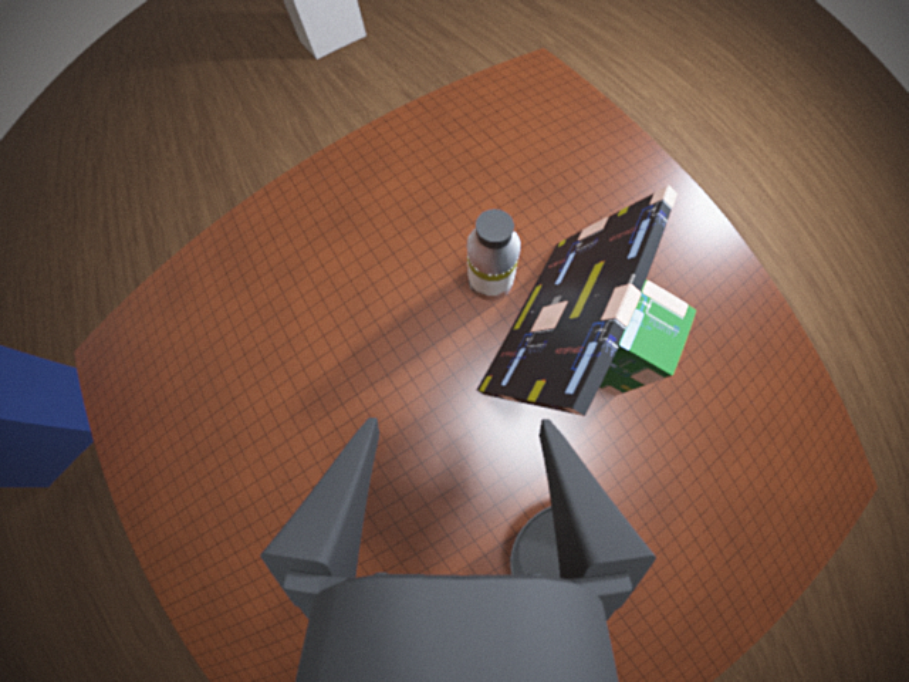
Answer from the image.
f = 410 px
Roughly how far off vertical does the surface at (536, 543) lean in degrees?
90
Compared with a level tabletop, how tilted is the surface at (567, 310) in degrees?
69
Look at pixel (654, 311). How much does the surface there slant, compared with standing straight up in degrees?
90
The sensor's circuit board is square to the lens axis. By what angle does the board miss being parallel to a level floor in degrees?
14
